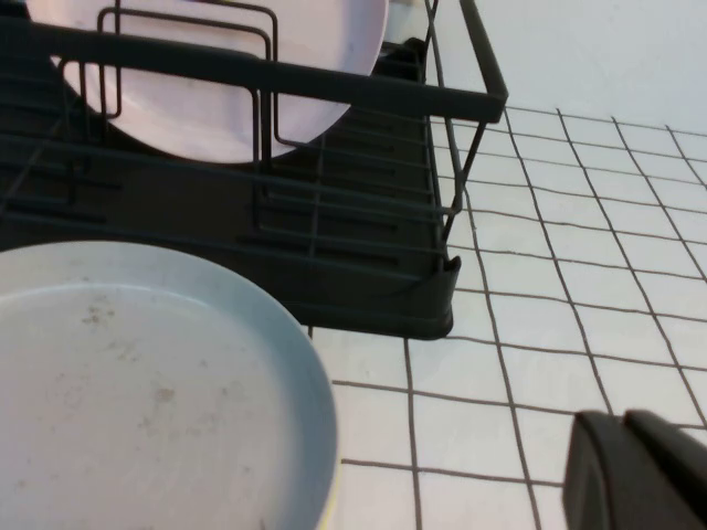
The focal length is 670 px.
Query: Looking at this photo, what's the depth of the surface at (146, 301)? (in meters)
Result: 0.310 meters.
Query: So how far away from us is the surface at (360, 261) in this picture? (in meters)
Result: 0.351 meters.
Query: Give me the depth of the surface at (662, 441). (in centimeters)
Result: 9.9 centimeters.
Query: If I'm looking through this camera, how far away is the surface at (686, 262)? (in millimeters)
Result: 426 millimeters.
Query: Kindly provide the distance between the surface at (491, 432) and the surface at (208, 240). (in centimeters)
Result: 16.5 centimeters.
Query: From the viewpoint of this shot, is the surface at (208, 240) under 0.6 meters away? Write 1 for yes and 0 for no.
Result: 1
